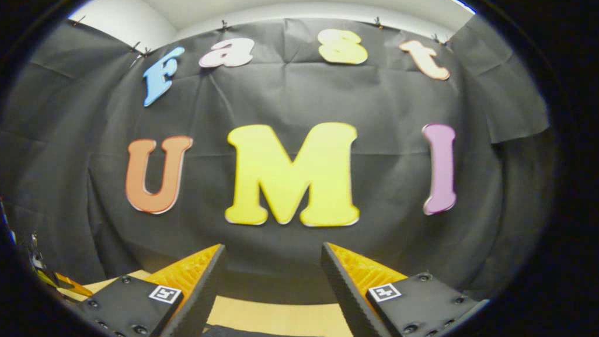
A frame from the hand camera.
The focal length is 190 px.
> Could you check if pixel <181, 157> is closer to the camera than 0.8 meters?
Yep
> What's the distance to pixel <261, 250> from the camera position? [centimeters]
I'd estimate 49.7 centimeters.
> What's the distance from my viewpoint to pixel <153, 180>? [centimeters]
It's 53.8 centimeters away.
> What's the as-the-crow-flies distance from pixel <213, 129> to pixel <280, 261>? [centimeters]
Estimated: 52.5 centimeters.
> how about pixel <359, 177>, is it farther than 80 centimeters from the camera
Nope
